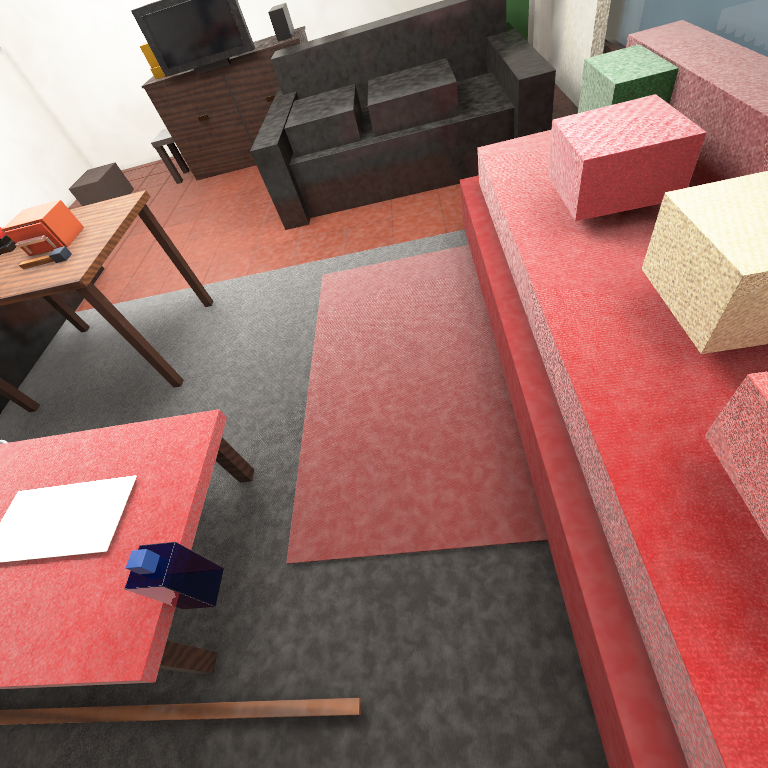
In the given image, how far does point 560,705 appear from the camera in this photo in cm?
113.9

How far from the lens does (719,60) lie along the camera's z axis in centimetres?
151.9

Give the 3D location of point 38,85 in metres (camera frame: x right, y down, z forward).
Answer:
(-3.793, -3.277, 4.513)

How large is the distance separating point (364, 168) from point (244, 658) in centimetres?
298.8

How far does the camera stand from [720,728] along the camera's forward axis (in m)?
0.70

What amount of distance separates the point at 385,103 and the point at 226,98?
195.6cm

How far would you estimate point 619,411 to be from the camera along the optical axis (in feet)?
3.61

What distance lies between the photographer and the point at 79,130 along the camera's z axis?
4859 millimetres

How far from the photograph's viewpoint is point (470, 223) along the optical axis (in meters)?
2.26

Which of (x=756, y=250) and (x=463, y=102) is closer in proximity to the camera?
(x=756, y=250)

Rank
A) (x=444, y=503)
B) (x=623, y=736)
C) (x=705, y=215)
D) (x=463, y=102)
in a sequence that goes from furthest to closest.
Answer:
(x=463, y=102), (x=444, y=503), (x=705, y=215), (x=623, y=736)

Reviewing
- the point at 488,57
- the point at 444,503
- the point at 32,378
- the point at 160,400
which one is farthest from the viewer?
the point at 488,57

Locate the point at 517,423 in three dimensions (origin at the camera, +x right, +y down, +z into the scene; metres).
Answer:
(0.547, 0.162, 1.686)

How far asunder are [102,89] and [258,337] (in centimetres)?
434.9

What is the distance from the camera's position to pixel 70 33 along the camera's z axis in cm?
418.1

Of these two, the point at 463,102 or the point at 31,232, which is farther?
the point at 463,102

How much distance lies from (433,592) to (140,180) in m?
5.50

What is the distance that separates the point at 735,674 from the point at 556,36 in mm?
4727

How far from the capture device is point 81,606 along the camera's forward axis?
1.20m

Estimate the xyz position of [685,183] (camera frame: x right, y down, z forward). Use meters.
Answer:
(1.042, -0.693, 1.420)

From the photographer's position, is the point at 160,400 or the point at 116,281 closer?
the point at 160,400

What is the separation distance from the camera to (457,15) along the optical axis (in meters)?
3.11

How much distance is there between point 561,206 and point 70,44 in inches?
215.04
